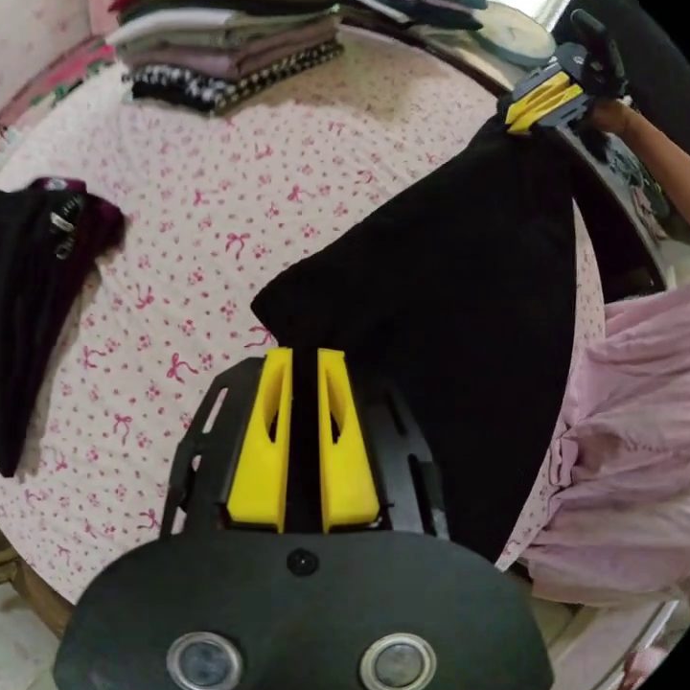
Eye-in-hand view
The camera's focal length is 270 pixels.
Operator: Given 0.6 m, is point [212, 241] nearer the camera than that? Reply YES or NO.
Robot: YES
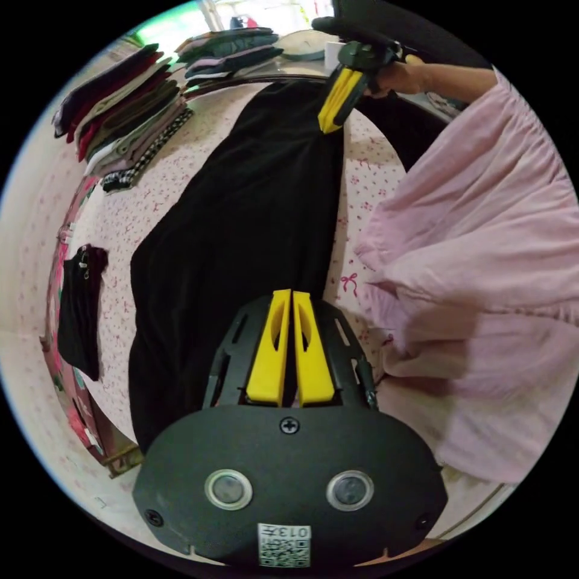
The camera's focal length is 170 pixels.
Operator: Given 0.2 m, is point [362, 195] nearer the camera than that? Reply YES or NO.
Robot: NO
